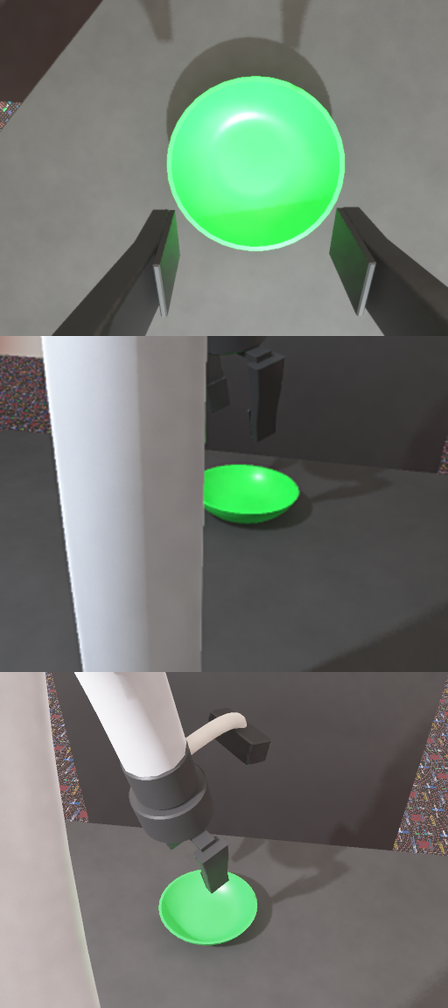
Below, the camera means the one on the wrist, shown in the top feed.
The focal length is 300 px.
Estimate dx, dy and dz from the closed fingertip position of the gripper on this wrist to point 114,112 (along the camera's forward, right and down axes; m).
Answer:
(0.109, -0.099, -0.071)

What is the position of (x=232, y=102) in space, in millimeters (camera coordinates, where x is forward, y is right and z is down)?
(210, 6, -46)

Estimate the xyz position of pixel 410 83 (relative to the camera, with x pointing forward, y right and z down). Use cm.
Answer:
(20.8, 12.9, -5.9)

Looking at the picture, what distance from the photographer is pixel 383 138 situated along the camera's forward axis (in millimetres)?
216

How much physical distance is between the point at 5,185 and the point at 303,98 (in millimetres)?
255

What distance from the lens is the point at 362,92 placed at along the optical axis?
0.213 metres

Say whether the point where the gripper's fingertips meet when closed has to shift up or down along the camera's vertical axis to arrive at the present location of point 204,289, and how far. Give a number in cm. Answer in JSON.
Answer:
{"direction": "down", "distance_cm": 7.6}

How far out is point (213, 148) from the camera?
0.227 metres

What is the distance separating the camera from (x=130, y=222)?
250 millimetres

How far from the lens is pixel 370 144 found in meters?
0.218

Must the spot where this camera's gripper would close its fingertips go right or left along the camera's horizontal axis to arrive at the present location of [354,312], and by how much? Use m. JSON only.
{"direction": "right", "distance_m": 0.092}

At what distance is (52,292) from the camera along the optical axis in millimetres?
271

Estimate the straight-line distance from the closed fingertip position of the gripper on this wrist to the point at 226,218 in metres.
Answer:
0.100

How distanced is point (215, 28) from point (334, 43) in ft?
0.278

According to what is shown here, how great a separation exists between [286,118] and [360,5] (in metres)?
0.089

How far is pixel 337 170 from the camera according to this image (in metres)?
0.197

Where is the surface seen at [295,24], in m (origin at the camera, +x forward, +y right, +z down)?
(0.210, 0.050, -0.100)

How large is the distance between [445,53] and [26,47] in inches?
31.74

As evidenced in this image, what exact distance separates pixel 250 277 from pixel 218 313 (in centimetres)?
4.4

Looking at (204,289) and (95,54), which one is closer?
(95,54)

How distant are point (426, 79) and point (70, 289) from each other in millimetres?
330

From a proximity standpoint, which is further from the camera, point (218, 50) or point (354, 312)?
point (354, 312)

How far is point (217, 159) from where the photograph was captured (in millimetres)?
229

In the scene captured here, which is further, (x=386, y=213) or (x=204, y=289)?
(x=204, y=289)

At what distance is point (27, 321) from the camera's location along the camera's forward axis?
279 millimetres
